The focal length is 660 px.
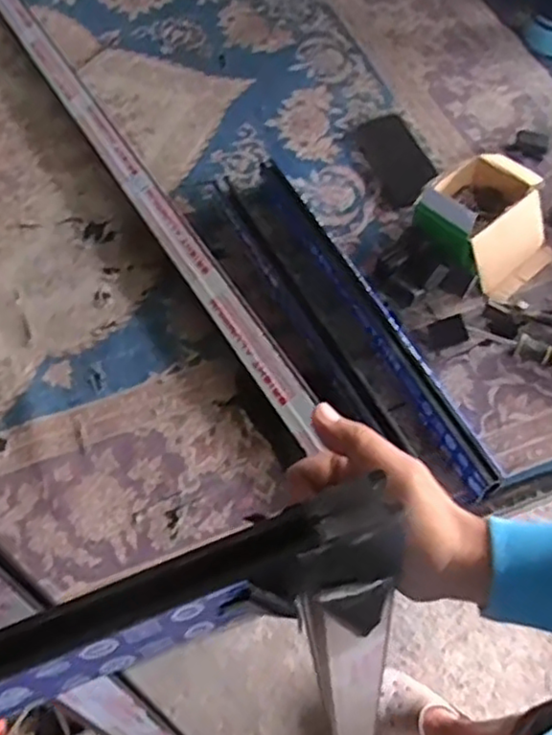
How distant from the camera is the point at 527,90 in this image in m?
1.005

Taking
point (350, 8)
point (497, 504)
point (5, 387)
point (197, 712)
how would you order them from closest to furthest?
point (497, 504) → point (5, 387) → point (350, 8) → point (197, 712)

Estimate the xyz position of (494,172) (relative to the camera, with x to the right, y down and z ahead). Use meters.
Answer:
(0.279, -0.248, 0.841)

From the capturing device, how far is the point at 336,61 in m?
1.052

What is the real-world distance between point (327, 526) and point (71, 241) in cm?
70.6

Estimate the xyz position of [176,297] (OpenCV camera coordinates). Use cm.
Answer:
(-13.0, -9.1, 85.6)

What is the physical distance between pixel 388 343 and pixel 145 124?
541 mm

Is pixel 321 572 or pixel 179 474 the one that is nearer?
pixel 321 572

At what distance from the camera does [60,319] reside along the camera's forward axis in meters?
0.839

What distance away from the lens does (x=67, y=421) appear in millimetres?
773

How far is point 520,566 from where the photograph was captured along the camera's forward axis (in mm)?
369

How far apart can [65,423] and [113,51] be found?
0.677 meters

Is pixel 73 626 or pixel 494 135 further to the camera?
pixel 494 135

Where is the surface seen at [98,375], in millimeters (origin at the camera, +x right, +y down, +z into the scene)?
(-218, 9, 802)

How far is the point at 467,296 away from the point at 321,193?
0.839 ft

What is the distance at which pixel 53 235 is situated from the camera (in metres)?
0.909

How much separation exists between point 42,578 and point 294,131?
705mm

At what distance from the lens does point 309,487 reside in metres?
0.399

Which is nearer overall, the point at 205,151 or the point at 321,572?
the point at 321,572

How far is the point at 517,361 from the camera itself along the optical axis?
781 millimetres

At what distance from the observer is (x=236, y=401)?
0.771m

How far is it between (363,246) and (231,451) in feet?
1.087

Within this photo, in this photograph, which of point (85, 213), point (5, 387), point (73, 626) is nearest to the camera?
point (73, 626)
